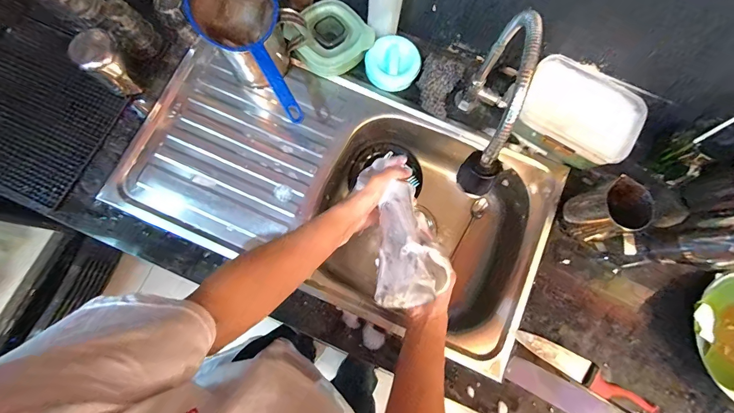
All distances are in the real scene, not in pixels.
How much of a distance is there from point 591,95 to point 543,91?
0.083 m

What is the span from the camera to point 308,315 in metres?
0.607

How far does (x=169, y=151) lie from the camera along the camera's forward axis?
2.119 feet

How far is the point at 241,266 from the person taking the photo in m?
0.432

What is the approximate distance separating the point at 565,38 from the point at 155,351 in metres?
0.719

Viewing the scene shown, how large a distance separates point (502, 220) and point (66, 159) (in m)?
1.037

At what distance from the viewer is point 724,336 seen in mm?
604

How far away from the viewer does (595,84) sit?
2.066 feet

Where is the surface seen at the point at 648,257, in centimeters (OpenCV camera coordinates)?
(51.6, 9.3, 66.1)

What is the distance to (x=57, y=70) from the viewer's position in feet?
2.469

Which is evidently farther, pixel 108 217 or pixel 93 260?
pixel 93 260

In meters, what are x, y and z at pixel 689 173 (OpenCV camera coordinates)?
(0.533, -0.054, 0.594)

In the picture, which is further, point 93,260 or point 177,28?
point 93,260

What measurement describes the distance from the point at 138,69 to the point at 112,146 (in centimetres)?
15.5

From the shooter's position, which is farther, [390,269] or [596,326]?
[596,326]

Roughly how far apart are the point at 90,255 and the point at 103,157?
29.76 inches

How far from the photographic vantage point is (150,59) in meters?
0.685

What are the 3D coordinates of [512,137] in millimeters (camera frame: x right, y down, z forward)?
(282, -133, 699)

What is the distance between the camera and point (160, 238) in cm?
61.2

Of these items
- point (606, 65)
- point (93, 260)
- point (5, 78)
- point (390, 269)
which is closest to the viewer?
point (390, 269)

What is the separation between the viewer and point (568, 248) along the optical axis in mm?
638

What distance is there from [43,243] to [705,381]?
5.353ft

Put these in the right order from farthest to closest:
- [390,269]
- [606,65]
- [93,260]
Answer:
[93,260]
[606,65]
[390,269]
